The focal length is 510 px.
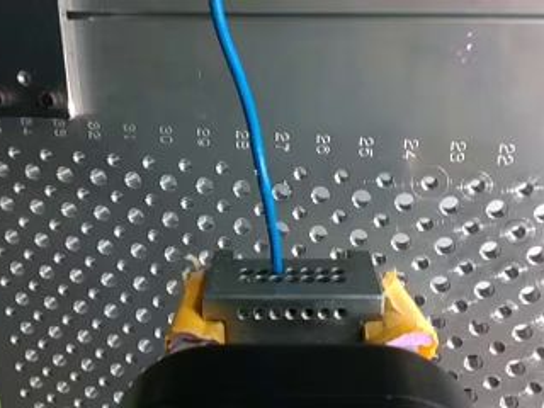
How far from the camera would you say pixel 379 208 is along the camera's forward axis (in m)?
0.24

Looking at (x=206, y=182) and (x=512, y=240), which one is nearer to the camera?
(x=512, y=240)

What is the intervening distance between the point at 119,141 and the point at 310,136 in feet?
0.33

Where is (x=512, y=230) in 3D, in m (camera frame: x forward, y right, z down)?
(0.231, 0.109, 0.012)

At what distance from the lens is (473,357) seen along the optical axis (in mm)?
255

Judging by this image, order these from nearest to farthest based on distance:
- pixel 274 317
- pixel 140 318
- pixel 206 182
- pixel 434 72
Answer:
pixel 274 317
pixel 434 72
pixel 206 182
pixel 140 318

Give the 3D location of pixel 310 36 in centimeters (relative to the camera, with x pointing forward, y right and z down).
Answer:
(22.8, 1.7, -7.4)

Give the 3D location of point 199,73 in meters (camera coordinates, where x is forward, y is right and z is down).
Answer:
(0.246, -0.034, -0.062)

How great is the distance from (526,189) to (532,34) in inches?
2.54

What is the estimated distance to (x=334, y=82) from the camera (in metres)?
0.23

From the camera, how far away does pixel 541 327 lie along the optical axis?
0.24 metres

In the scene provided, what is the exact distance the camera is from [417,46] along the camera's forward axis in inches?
8.61

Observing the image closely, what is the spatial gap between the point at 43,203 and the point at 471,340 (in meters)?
0.24

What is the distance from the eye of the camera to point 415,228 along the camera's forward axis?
0.792 ft

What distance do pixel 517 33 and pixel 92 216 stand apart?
22.5 cm

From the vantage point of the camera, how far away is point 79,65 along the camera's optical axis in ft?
0.85

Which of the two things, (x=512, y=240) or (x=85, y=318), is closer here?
(x=512, y=240)

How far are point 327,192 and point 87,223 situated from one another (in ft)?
0.45

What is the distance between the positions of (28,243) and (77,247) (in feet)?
0.10

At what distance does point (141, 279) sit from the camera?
29.2cm

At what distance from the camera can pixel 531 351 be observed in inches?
9.64

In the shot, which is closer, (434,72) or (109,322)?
(434,72)

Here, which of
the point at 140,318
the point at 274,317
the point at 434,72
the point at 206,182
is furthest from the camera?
the point at 140,318
